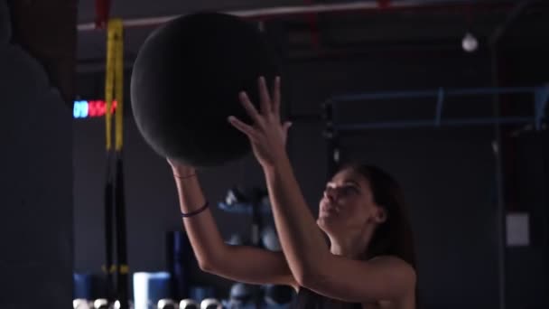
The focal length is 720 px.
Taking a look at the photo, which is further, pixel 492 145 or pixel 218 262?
pixel 492 145

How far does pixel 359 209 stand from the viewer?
1.60 metres

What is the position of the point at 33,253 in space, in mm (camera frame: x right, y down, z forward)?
(-364, 150, 1097)

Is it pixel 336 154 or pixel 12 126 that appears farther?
pixel 336 154

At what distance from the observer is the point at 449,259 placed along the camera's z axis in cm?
589

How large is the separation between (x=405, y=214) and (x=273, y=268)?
33 cm

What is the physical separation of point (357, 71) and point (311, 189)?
1.06 meters

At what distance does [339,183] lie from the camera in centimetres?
162

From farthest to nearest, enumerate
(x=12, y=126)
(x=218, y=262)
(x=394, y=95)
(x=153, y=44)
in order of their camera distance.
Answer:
(x=394, y=95), (x=218, y=262), (x=153, y=44), (x=12, y=126)

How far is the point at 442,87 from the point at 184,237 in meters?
2.49

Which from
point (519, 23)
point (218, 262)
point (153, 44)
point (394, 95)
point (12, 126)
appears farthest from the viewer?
point (519, 23)

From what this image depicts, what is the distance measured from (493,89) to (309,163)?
1971 millimetres

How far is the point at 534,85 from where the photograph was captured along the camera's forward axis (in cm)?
594

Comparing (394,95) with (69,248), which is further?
(394,95)

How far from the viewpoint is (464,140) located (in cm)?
594

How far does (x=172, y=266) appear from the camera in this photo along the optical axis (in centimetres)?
611

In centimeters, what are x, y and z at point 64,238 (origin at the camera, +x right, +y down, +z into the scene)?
(-34, 14, 116)

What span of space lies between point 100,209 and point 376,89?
268 centimetres

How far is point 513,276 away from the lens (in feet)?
19.2

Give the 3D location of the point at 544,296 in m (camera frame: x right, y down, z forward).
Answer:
(2.16, 1.14, 5.80)

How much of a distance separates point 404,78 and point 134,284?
2795 mm

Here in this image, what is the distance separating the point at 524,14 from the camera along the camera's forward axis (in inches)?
209

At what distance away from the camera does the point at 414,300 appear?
155 cm
